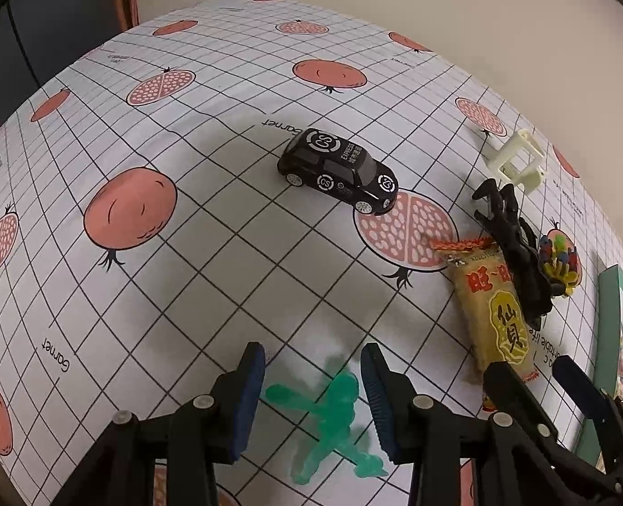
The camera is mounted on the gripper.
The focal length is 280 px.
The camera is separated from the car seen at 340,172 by 14.5 cm.
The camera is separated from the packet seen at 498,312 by 12.1 cm.
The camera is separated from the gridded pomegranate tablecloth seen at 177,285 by 13.2 cm.
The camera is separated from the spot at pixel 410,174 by 18.3 cm.
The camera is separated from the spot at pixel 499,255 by 13.7 cm.
